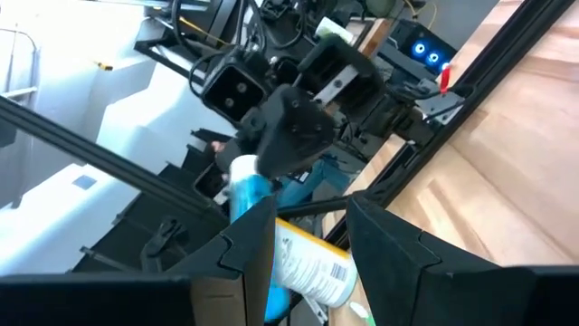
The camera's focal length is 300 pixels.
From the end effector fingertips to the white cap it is 3in.
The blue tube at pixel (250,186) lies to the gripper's left.
